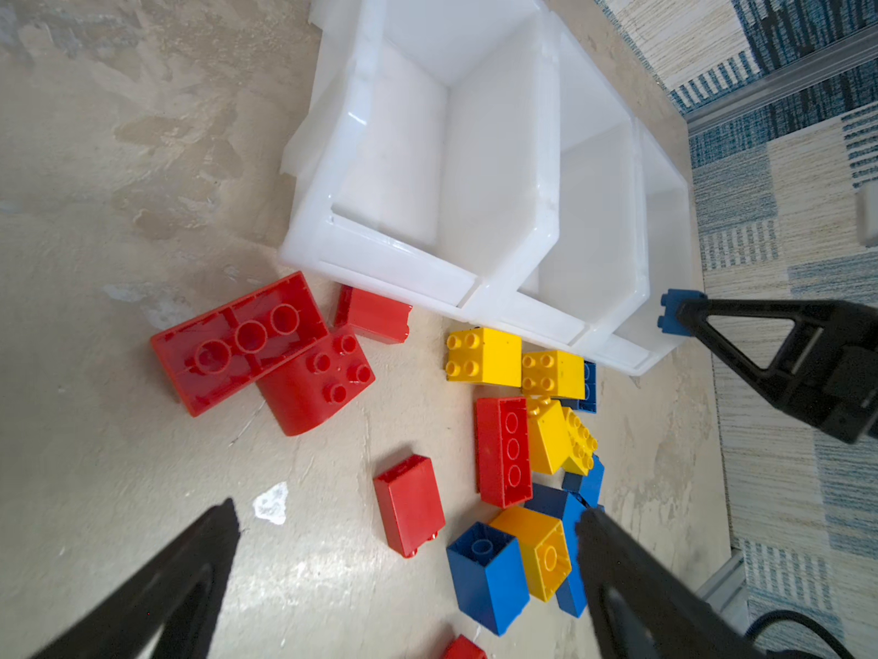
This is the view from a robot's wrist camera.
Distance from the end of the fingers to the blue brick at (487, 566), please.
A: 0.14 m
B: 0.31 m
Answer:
A: 0.14 m
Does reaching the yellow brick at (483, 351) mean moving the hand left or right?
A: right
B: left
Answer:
A: right
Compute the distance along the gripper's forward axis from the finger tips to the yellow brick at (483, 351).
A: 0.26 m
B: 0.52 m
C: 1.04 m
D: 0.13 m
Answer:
D: 0.13 m
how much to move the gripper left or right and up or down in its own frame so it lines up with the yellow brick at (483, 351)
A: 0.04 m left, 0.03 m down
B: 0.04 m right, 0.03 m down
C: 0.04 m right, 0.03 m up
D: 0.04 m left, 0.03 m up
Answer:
B: 0.04 m right, 0.03 m down
